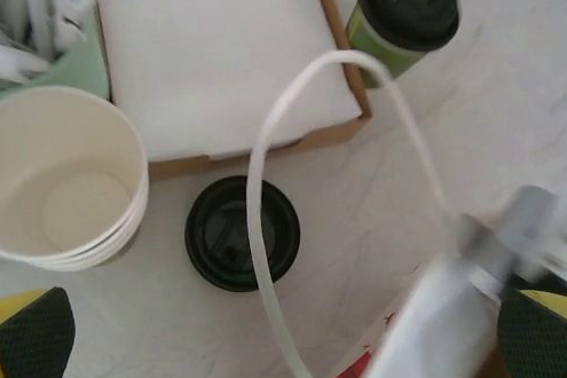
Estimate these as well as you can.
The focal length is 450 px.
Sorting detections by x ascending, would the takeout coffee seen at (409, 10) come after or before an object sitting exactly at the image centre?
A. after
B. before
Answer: A. after
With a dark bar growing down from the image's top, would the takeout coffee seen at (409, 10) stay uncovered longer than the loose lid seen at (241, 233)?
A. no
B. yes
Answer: A. no
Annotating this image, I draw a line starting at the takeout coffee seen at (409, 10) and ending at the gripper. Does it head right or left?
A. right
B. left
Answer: B. left
